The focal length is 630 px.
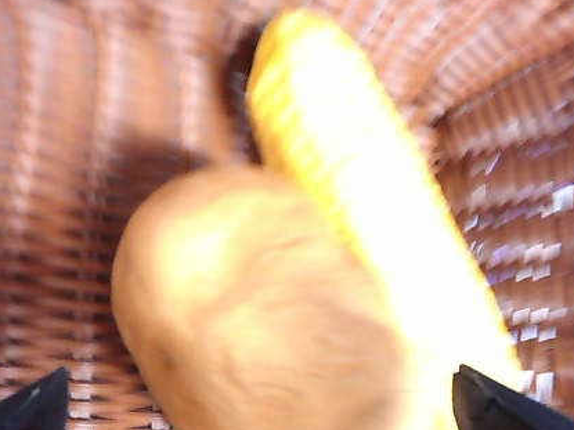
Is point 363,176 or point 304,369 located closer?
point 304,369

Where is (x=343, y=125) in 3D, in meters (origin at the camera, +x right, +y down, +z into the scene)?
(0.018, -0.028, 0.199)

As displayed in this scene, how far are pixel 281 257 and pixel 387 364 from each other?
38mm

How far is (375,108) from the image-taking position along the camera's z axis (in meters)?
0.208

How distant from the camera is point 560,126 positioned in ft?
0.745

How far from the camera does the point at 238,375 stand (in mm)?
150

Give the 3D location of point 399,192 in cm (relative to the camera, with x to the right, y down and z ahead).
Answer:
(3.5, -0.7, 20.0)

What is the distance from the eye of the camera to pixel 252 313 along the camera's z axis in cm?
15.3

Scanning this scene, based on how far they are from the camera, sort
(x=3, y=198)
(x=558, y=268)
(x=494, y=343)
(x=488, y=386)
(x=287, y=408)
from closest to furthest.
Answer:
1. (x=488, y=386)
2. (x=287, y=408)
3. (x=3, y=198)
4. (x=494, y=343)
5. (x=558, y=268)

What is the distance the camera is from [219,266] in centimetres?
15.9

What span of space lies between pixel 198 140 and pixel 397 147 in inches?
2.60

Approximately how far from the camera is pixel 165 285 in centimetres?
15.5

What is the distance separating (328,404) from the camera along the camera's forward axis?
0.152m

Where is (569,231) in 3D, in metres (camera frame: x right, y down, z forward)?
(0.098, 0.006, 0.224)

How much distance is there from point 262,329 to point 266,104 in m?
0.080

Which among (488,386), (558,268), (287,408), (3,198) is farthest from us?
(558,268)

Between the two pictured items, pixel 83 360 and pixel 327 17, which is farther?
pixel 327 17

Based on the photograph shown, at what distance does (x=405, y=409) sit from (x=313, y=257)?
4.5 cm

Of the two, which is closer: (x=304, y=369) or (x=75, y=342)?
(x=304, y=369)

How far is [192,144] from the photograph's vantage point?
0.695 feet

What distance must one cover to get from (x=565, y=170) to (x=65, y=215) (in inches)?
6.62

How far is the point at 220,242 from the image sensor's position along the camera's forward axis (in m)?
0.162

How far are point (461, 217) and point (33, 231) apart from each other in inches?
6.24
